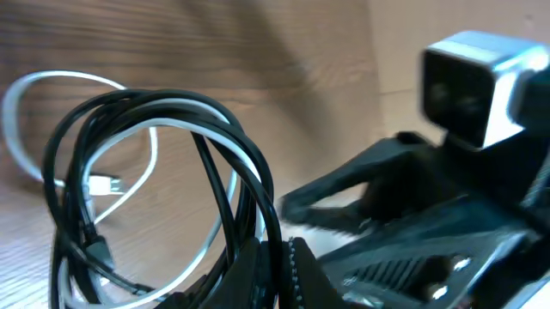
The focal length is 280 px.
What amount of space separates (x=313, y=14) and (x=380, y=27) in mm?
413

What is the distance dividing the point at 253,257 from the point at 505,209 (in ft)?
0.401

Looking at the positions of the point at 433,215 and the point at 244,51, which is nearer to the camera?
the point at 433,215

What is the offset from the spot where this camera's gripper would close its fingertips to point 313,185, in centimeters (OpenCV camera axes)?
(2.1, -1.7, 5.8)

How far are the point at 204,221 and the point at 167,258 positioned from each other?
5.3cm

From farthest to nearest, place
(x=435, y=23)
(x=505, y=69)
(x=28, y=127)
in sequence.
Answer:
1. (x=435, y=23)
2. (x=28, y=127)
3. (x=505, y=69)

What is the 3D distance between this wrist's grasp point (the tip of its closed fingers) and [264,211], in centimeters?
1.5

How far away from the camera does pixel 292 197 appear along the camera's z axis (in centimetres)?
15.0

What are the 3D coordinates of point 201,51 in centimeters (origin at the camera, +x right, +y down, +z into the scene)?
(-8.2, -11.3, 30.5)

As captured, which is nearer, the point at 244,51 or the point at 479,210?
the point at 479,210

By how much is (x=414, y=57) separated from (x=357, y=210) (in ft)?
2.643

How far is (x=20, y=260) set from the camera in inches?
6.95

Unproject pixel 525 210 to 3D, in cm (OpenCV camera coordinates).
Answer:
(11.1, 2.5, 12.3)

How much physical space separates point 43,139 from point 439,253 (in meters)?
0.244

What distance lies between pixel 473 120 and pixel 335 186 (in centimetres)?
7.1

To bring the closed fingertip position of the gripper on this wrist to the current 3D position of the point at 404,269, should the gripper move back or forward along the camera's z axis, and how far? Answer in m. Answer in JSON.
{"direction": "forward", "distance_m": 0.025}

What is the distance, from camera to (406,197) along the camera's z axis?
164 millimetres

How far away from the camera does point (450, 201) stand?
0.129 m

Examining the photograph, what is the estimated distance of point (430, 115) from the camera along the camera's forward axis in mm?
144

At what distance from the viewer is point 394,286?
126 millimetres

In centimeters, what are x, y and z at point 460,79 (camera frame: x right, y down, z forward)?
(7.9, -3.2, 11.9)

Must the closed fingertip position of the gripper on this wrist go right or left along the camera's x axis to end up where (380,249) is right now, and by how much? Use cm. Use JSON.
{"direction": "right", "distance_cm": 4.3}

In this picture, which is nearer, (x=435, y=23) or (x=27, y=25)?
(x=27, y=25)

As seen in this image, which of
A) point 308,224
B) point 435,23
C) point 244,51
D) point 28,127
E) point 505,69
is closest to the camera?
point 505,69

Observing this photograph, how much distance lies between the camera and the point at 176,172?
0.273m

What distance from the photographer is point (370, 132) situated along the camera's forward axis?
0.807 metres

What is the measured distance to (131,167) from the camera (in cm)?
23.6
